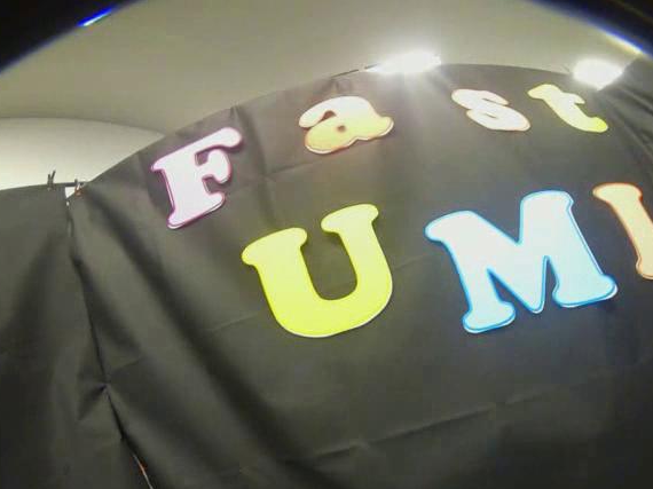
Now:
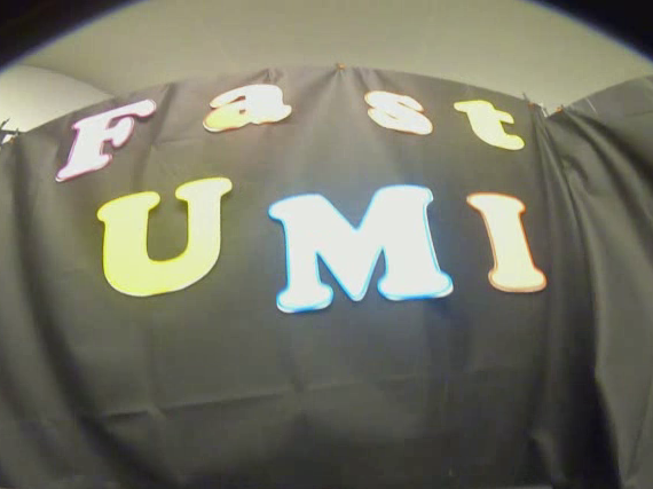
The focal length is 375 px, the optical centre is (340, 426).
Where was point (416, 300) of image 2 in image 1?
[590, 304]
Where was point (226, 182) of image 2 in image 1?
[370, 208]
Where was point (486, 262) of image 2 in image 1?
[631, 255]
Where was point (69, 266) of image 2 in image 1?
[233, 316]
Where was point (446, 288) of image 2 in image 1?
[612, 288]
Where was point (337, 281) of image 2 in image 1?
[515, 296]
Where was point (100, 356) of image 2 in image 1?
[297, 400]
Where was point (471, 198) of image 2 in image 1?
[597, 192]
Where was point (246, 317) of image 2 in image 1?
[436, 343]
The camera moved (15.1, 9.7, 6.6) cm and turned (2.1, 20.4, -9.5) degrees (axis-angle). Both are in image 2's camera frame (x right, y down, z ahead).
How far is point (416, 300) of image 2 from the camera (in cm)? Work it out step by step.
Match in image 1: (590, 304)
Lens distortion: too large to triangulate
Depth by eye: about 72.9 cm
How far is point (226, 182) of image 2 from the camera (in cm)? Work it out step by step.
Match in image 1: (370, 208)
Lens distortion: too large to triangulate
Depth by eye: about 65.1 cm
